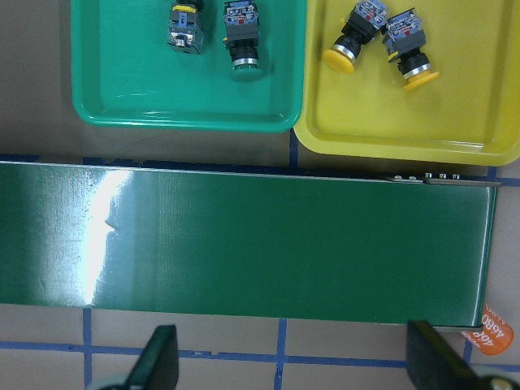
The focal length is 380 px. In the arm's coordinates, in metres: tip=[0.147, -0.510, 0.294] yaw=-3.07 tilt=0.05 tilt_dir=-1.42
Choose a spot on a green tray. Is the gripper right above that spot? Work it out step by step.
Green tray: at (131, 81)
Going straight down, the gripper lands at: (275, 237)
Offset right in the image ≈ -0.158 m
Offset up in the image ≈ 0.172 m
Image right, in the arm's axes = (cos(yaw), sin(yaw)) = (cos(-3.07), sin(-3.07)) = (-0.997, -0.072)
Image up, in the arm's axes = (-sin(yaw), cos(yaw)) = (0.072, -0.997)
Move = offset right × image right + offset up × image up = -0.158 × (-0.997, -0.072) + 0.172 × (0.072, -0.997) = (0.170, -0.160) m
New position = tip + move = (0.147, -0.510) + (0.170, -0.160) = (0.317, -0.670) m
Distance to move = √(0.170² + (-0.160)²) = 0.233 m
Lined up (within 0.02 m)? 0.233 ≥ 0.02, so no
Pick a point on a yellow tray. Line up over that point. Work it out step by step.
Yellow tray: at (461, 118)
Going straight down, the gripper lands at: (275, 237)
Offset right in the image ≈ 0.217 m
Offset up in the image ≈ 0.125 m
Image right, in the arm's axes = (cos(yaw), sin(yaw)) = (cos(-3.07), sin(-3.07)) = (-0.997, -0.072)
Image up, in the arm's axes = (-sin(yaw), cos(yaw)) = (0.072, -0.997)
Move = offset right × image right + offset up × image up = 0.217 × (-0.997, -0.072) + 0.125 × (0.072, -0.997) = (-0.207, -0.140) m
New position = tip + move = (0.147, -0.510) + (-0.207, -0.140) = (-0.060, -0.650) m
Distance to move = √((-0.207)² + (-0.140)²) = 0.250 m
Lined up before moving (within 0.02 m)? 0.250 ≥ 0.02, so no
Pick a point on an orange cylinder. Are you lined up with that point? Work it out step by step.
Orange cylinder: at (496, 337)
Going straight down, the gripper lands at: (275, 237)
Offset right in the image ≈ 0.262 m
Offset up in the image ≈ -0.135 m
Image right, in the arm's axes = (cos(yaw), sin(yaw)) = (cos(-3.07), sin(-3.07)) = (-0.997, -0.072)
Image up, in the arm's axes = (-sin(yaw), cos(yaw)) = (0.072, -0.997)
Move = offset right × image right + offset up × image up = 0.262 × (-0.997, -0.072) + (-0.135) × (0.072, -0.997) = (-0.271, 0.116) m
New position = tip + move = (0.147, -0.510) + (-0.271, 0.116) = (-0.124, -0.394) m
Distance to move = √((-0.271)² + 0.116²) = 0.295 m
Lined up (within 0.02 m)? 0.295 ≥ 0.02, so no
